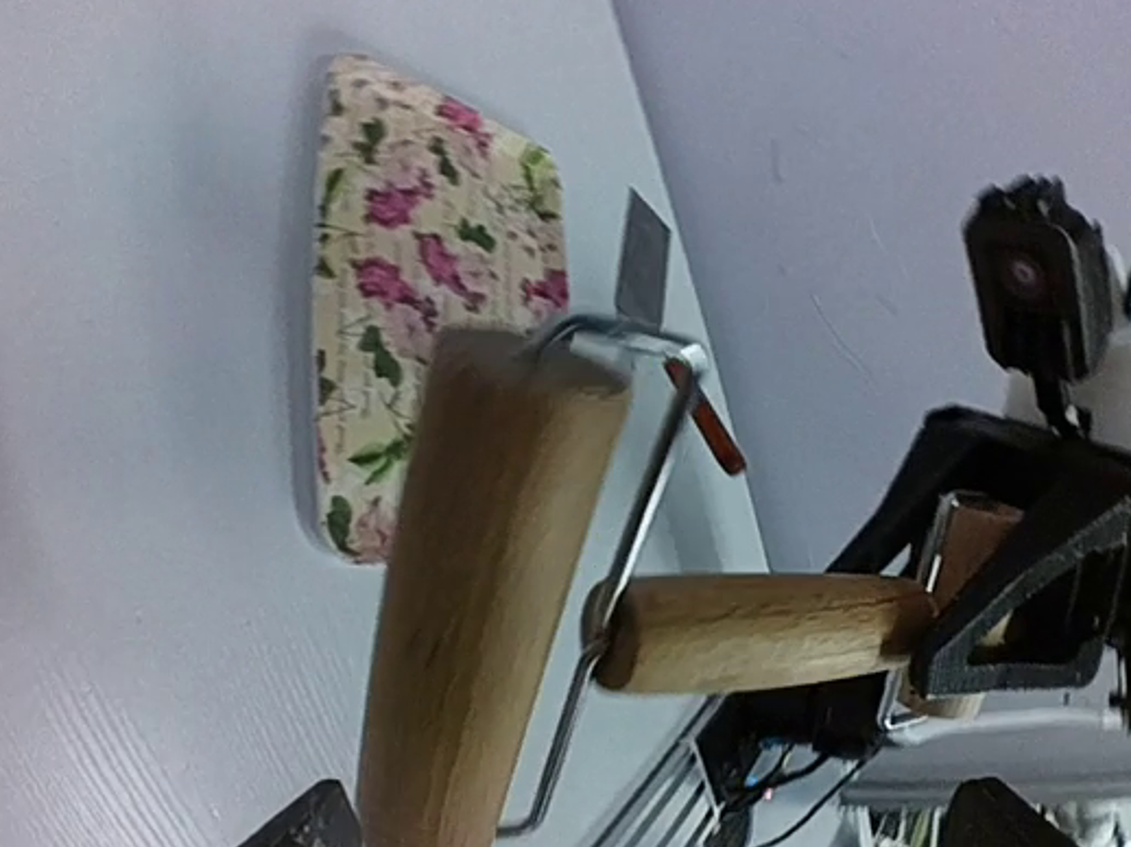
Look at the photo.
In this gripper camera view, is the handle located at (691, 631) too wide to fit between fingers that open to 42 mm?
A. Yes
B. No
B.
If a person carried the handle to the floral tray located at (437, 206), would they be moving it farther from the camera or closer to the camera?
A. farther
B. closer
A.
Camera-relative depth: does the floral tray located at (437, 206) move closer or farther to get to the wooden roller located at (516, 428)?
A. closer
B. farther
A.
